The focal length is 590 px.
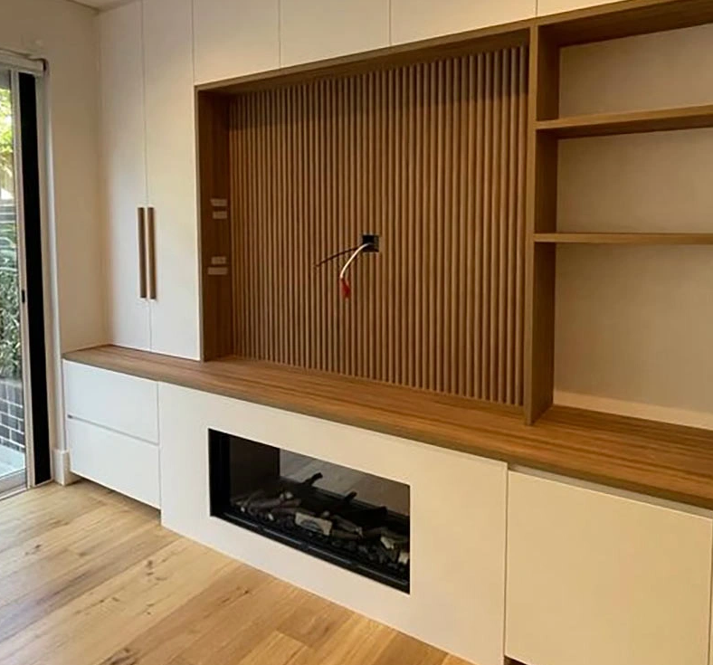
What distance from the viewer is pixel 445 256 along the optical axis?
7.59ft

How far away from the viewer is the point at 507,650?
1.96 metres

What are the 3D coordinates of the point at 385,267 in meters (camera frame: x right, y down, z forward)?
(0.12, -0.28, 2.48)

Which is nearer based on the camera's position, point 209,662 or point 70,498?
point 209,662

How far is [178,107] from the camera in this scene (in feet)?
9.08

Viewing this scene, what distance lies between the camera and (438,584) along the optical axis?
6.82 feet

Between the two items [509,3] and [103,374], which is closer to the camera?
[509,3]

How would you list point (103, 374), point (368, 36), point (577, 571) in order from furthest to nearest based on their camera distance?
point (103, 374) > point (368, 36) > point (577, 571)

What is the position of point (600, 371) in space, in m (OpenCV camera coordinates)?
(0.87, 0.13, 2.14)

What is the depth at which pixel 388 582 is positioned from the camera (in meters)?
2.23

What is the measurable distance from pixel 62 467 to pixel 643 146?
10.5 ft

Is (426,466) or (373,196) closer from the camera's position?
(426,466)

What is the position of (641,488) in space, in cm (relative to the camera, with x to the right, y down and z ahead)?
(76, 41, 163)

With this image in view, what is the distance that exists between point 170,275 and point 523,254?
1.77m

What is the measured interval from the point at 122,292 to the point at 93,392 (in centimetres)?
55

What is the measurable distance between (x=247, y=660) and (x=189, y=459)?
2.96 feet

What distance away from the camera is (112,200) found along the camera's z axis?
317 centimetres

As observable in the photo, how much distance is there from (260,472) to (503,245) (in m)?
1.42

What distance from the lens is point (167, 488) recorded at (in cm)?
282

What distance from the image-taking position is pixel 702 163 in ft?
6.18

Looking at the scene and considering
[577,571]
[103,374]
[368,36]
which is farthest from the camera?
[103,374]

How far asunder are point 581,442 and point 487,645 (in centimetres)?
72

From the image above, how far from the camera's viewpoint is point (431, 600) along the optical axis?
2106 mm
